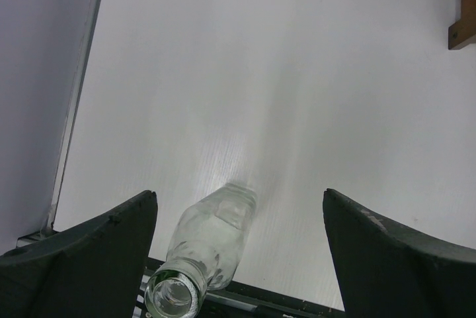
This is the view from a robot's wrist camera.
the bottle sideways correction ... 2.7 cm left
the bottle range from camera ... 16.1 cm
